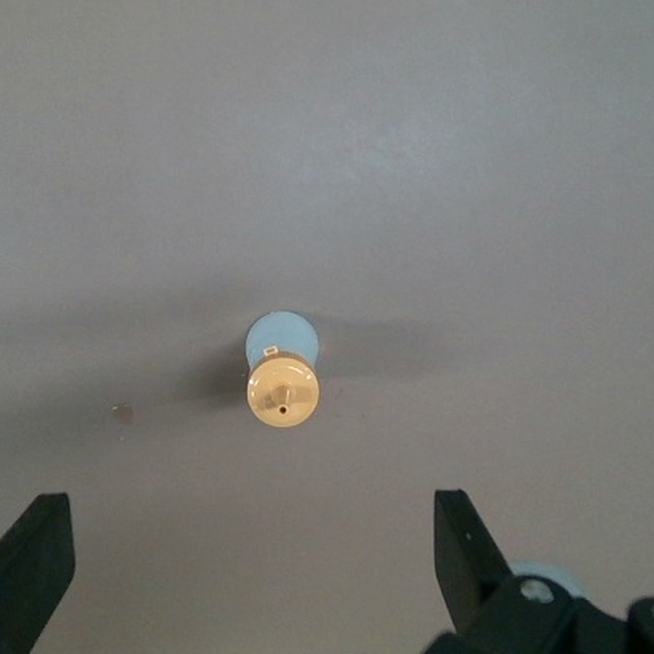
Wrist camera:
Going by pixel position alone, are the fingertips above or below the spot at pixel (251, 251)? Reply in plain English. The fingertips appear below the spot at pixel (251, 251) in the picture.
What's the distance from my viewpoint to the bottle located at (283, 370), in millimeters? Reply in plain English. About 448 mm from the camera.
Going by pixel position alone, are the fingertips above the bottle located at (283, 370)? No.
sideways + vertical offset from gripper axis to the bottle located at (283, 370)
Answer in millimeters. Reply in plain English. Move 4 mm right and 42 mm down.
